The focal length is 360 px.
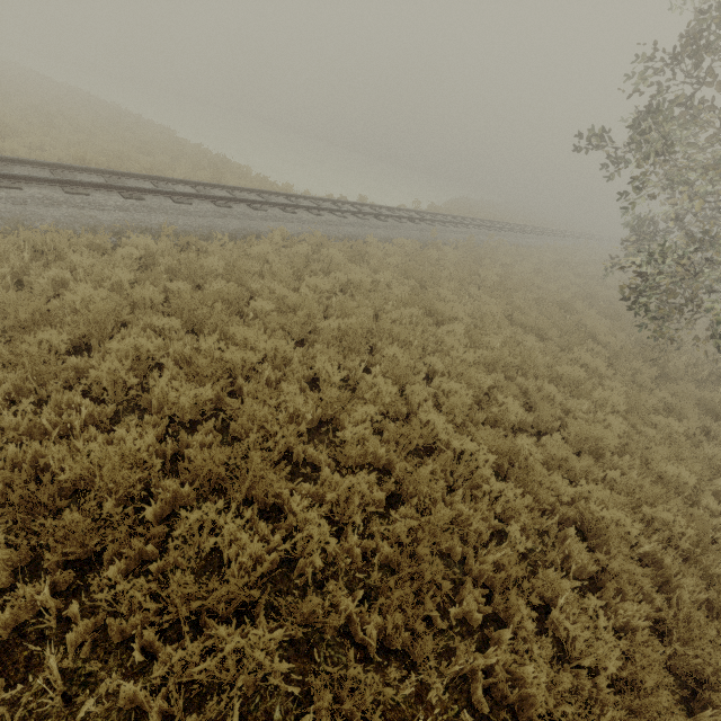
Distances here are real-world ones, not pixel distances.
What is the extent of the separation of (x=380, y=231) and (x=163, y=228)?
28.0ft

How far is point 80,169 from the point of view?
9.99 m

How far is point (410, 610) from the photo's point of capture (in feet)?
10.3

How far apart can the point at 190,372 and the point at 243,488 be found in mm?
1940

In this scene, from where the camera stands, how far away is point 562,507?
4980 millimetres

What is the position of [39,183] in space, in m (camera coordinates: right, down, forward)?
(-7.53, -4.17, 8.47)

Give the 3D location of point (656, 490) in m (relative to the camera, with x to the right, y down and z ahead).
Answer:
(4.21, 1.85, 5.13)

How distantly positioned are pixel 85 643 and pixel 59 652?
0.53 ft

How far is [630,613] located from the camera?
12.6ft

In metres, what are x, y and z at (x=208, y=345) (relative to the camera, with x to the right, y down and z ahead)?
(-2.27, -0.23, 5.39)

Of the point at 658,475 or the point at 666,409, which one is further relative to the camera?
the point at 666,409

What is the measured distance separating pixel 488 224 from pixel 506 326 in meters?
15.9

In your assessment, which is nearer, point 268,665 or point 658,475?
point 268,665

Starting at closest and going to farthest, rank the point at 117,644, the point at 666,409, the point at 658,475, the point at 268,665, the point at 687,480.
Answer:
the point at 268,665, the point at 117,644, the point at 687,480, the point at 658,475, the point at 666,409

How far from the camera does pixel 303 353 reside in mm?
6434

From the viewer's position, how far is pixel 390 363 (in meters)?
6.57

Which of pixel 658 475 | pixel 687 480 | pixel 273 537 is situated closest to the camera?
pixel 273 537

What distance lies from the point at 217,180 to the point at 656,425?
646 inches

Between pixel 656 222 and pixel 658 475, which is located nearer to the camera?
pixel 658 475

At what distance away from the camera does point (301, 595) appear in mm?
3447

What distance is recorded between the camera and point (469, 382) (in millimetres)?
6785

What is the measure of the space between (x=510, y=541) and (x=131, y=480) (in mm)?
4417
